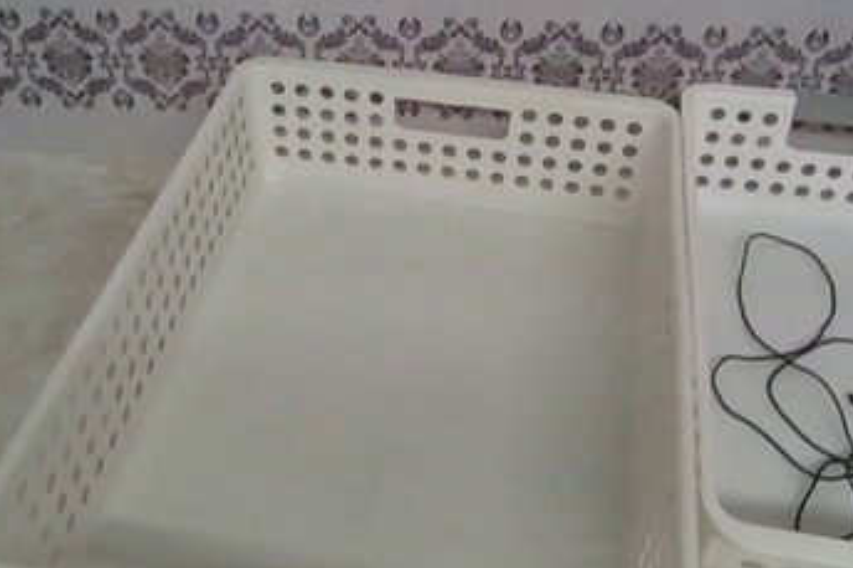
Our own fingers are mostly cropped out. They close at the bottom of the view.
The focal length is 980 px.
### what's the side-to-side gap from the fingers to the white basket at (355, 445)
Use a full sentence.
The sideways correction needed to align the end effector with the white basket at (355, 445) is 0.028 metres to the left.

### After going 0.55 metres forward, am I still short of the white basket at (355, 445)?
nope

